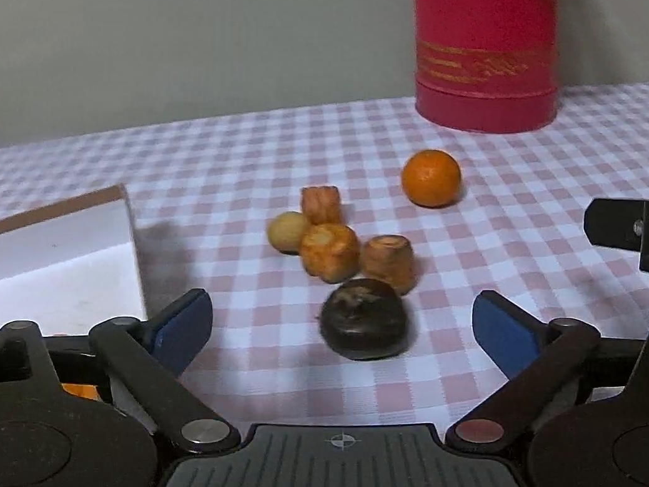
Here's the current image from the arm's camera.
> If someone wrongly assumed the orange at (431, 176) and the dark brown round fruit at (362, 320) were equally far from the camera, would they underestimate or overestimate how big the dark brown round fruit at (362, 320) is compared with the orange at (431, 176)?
overestimate
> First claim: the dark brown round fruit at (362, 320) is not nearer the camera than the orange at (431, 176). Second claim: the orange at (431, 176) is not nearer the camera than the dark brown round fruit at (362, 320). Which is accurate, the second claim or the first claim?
the second claim
